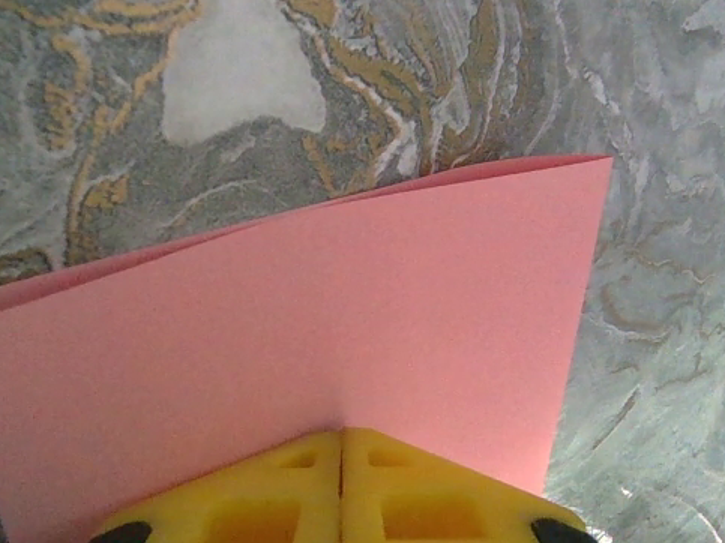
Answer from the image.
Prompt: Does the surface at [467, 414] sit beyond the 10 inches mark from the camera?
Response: No

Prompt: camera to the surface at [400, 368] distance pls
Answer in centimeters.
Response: Roughly 9 centimeters

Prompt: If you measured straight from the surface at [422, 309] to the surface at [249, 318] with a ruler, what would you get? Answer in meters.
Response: Roughly 0.03 meters

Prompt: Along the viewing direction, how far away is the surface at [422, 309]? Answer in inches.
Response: Roughly 4 inches

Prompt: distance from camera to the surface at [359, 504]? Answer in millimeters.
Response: Roughly 68 millimeters

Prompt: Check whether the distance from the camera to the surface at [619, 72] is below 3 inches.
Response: No

